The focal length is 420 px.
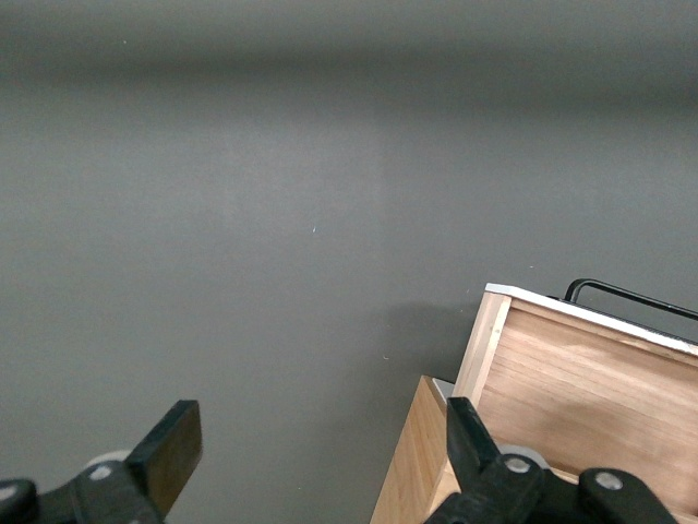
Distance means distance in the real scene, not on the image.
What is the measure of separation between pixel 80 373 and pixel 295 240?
0.36 meters

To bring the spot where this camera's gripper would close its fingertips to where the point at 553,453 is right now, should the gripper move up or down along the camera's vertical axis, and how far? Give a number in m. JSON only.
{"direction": "down", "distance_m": 0.145}

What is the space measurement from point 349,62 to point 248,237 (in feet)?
0.91

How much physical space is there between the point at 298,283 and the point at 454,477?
0.32m

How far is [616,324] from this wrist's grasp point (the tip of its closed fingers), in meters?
0.35

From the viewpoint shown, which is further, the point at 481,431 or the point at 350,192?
the point at 350,192

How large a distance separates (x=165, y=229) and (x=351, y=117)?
304mm

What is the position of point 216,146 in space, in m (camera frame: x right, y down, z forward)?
(-0.189, -0.166, 0.585)

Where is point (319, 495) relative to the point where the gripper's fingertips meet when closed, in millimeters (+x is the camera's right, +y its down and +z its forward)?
(-37, 264, 436)

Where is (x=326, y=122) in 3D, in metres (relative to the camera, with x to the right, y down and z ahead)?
(-0.035, -0.198, 0.582)

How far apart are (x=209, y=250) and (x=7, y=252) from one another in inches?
11.46

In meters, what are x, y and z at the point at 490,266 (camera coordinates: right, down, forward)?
(0.192, 0.000, 0.587)

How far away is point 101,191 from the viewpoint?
590 millimetres

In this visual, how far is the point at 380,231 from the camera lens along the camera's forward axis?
0.59m

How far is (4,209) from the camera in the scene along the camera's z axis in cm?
59.3

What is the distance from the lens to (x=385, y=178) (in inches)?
22.98

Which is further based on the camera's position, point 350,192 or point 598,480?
point 350,192

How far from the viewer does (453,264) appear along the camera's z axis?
58.7 centimetres

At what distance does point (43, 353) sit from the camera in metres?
0.60

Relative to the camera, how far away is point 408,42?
1.890ft

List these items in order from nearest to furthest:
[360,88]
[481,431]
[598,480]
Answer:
[598,480] → [481,431] → [360,88]

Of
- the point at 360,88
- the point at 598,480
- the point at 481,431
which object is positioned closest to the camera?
the point at 598,480

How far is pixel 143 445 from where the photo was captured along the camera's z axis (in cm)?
11.9

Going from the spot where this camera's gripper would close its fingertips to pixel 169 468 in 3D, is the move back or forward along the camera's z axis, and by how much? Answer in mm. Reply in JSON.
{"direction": "back", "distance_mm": 39}

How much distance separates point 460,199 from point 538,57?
0.22m

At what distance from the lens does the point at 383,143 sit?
0.58m
